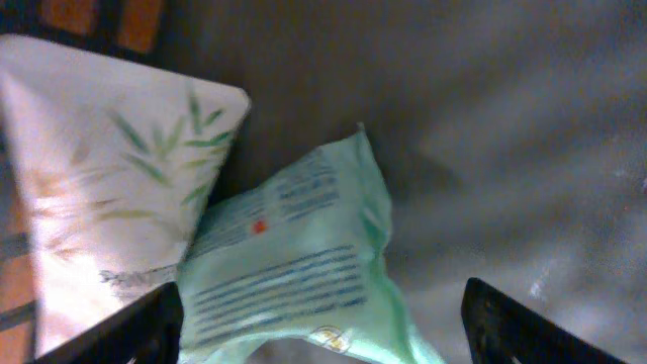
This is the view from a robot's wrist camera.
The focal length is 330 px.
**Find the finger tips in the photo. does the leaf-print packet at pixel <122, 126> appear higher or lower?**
higher

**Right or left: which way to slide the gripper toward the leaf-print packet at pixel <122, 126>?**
left

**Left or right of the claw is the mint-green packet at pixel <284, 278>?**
left

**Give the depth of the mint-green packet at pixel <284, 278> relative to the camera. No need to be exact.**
10 centimeters

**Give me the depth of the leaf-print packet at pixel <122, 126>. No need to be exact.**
10 centimeters

